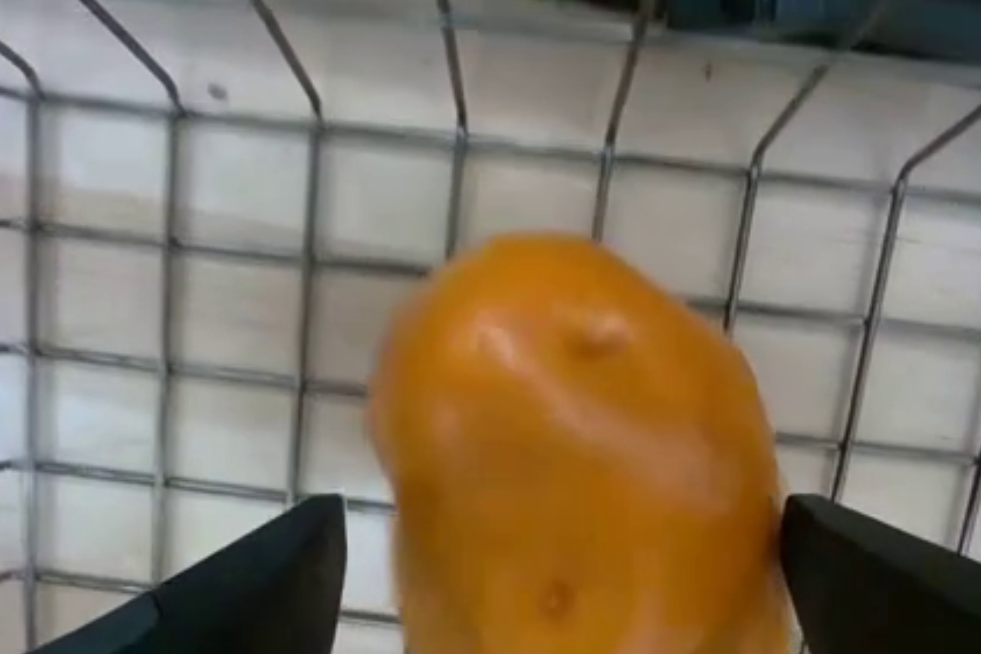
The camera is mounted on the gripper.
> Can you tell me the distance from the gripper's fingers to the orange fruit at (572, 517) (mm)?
The distance separating the orange fruit at (572, 517) from the fingertips is 7 millimeters.
